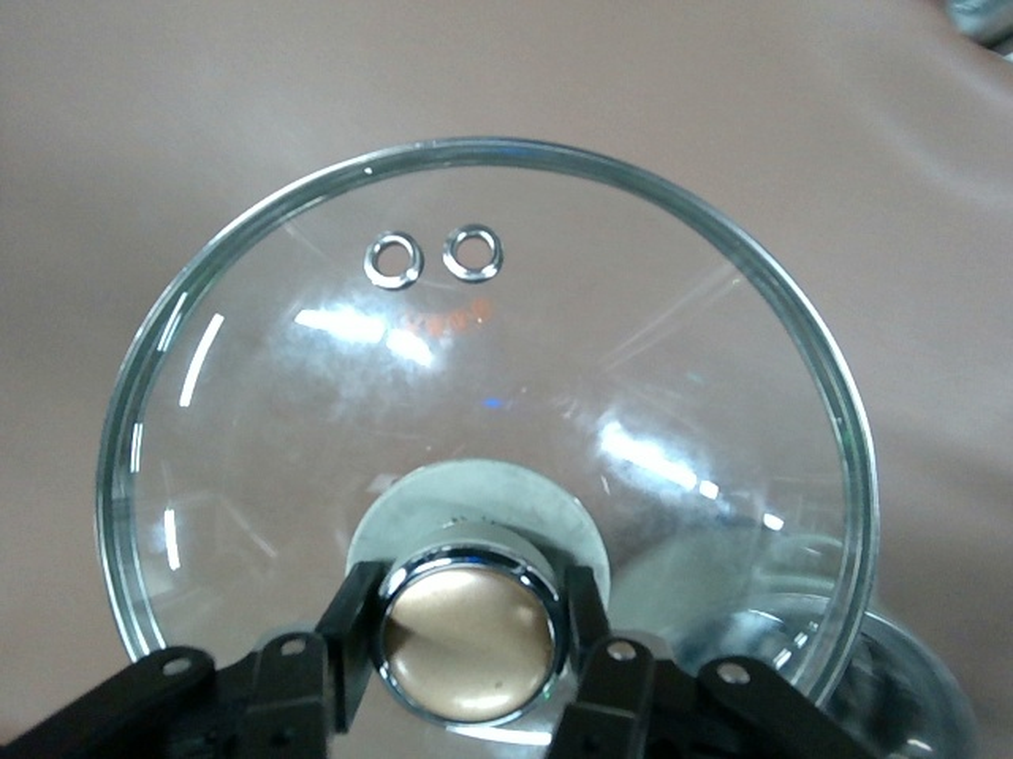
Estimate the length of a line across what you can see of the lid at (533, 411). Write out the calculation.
Physical span ≈ 22.1 cm
Opposite edges: (116, 387), (866, 431)
Span in pixels = √((866 − 116)² + (431 − 387)²) = 751 px
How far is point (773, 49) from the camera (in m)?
0.466
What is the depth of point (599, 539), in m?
0.157
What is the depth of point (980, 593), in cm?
50.9
